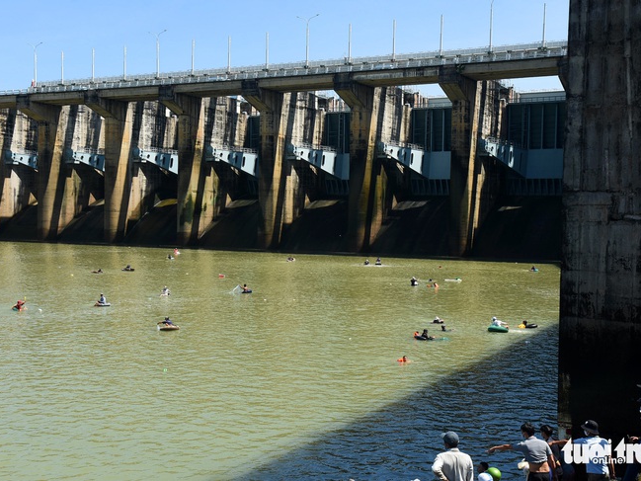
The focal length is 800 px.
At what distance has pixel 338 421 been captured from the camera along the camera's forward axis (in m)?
22.4

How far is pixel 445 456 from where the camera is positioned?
14.0m

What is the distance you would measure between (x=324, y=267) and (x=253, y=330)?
32549 mm

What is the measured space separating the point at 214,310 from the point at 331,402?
2016 centimetres

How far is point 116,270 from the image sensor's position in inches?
2605

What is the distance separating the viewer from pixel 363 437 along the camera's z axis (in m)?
21.0

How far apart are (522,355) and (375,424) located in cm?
1136

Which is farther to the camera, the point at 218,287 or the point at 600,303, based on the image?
the point at 218,287

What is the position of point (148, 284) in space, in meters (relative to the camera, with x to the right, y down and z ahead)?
(-11.93, 3.08, 55.59)

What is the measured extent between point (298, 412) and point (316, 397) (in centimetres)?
168

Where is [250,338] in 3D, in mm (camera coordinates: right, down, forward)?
(-3060, 4265, 35016)

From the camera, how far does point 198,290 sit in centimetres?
5247

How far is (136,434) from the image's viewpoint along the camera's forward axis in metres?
21.1

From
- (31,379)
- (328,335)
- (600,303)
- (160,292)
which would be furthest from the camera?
(160,292)

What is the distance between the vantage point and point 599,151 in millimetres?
21674

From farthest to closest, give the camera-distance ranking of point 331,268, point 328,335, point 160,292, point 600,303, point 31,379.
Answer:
point 331,268 → point 160,292 → point 328,335 → point 31,379 → point 600,303

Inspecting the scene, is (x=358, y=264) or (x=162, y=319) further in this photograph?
(x=358, y=264)

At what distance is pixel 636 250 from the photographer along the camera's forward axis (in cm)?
2111

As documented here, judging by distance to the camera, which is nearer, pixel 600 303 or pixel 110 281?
pixel 600 303

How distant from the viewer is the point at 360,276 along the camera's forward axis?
6184cm

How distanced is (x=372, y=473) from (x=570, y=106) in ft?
37.4

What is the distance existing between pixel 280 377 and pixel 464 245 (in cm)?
5285

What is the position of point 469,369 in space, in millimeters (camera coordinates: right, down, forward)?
(5355, 4648, 28968)
